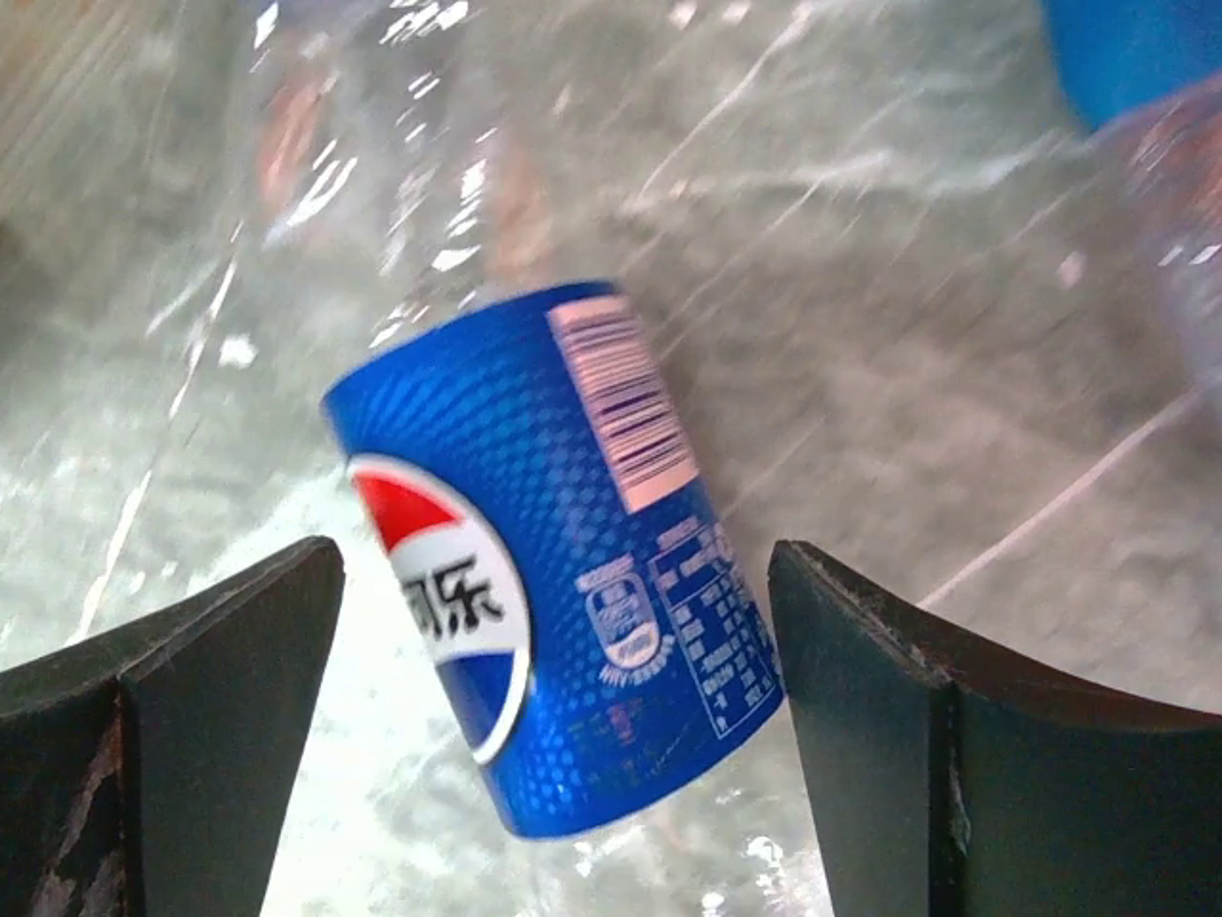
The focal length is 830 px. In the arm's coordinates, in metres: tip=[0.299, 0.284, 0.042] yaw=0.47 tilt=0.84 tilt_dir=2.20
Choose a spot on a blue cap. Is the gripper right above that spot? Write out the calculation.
Blue cap: pixel (1137, 48)
Spot straight below the gripper: (555, 558)
Error right in the image ≈ 0.089 m
Error up in the image ≈ 0.079 m
Image right, in the arm's axes = (cos(yaw), sin(yaw)) = (cos(0.47), sin(0.47)) = (0.892, 0.453)
Image up, in the arm's axes = (-sin(yaw), cos(yaw)) = (-0.453, 0.892)
Move = error right · image right + error up · image up = 0.089 · (0.892, 0.453) + 0.079 · (-0.453, 0.892) = (0.044, 0.111) m
Target = tip + move = (0.299, 0.284) + (0.044, 0.111) = (0.343, 0.395) m
Length of the move = √(0.044² + 0.111²) = 0.119 m
Lined up (within 0.02 m)? 0.119 ≥ 0.02, so no
